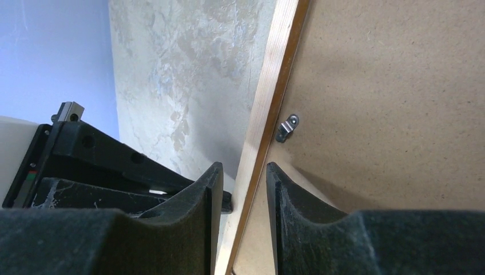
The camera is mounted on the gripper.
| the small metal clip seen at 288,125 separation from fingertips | 3.7cm |
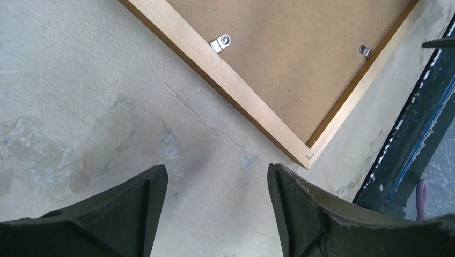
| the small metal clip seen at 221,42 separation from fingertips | 8.4cm |
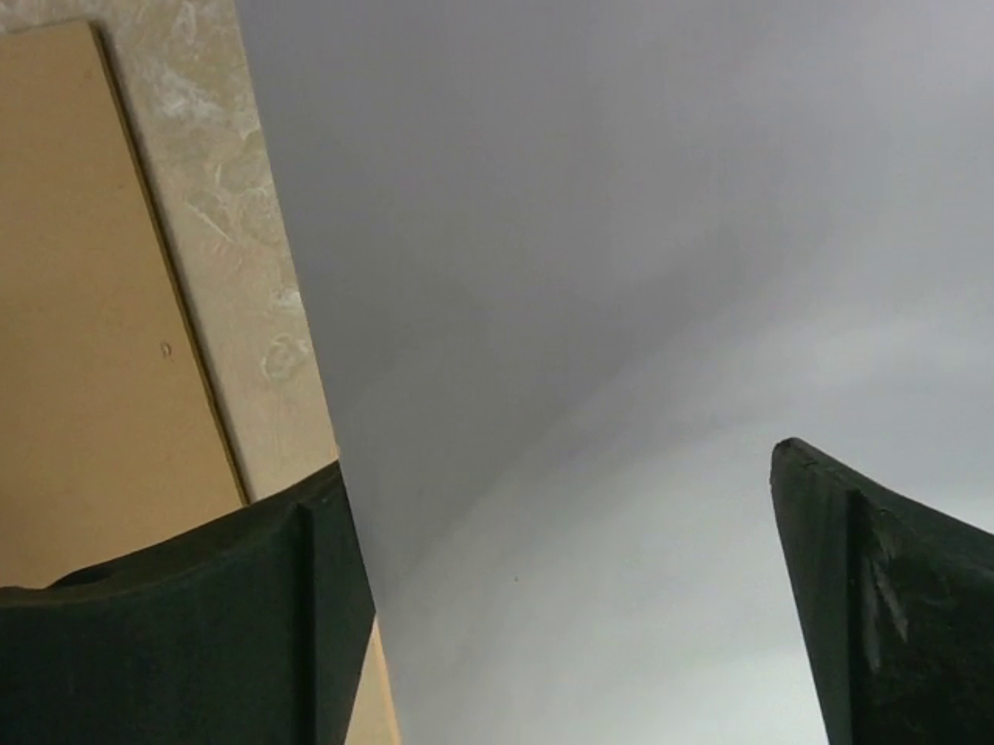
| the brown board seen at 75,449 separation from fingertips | 24.7cm |
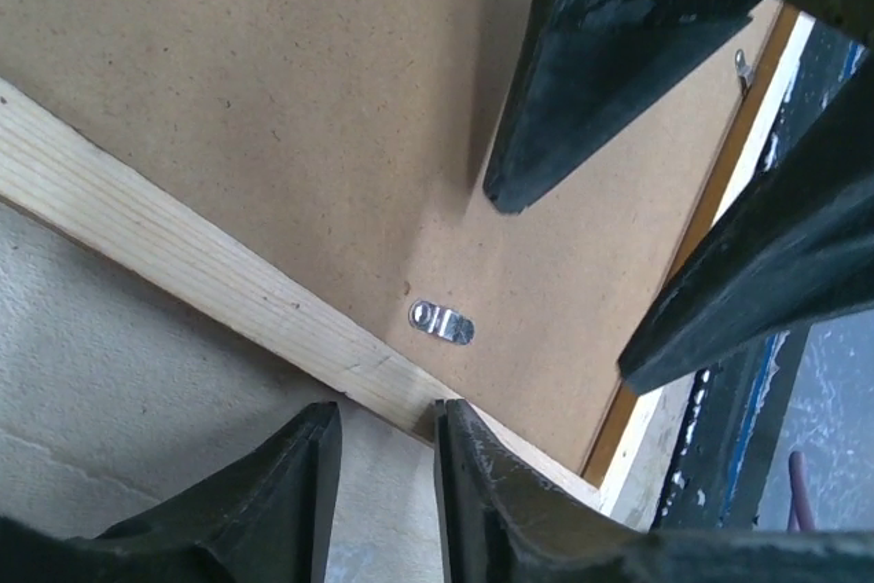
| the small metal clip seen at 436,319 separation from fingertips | 2.8cm |
